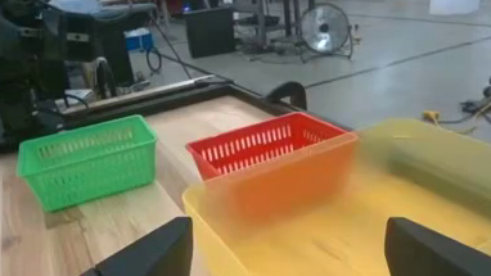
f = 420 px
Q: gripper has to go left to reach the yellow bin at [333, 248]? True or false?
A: False.
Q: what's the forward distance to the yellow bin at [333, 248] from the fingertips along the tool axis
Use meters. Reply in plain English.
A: 0.216 meters from the fingertips.
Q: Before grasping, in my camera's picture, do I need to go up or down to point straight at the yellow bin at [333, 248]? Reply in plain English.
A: Move down in the image.
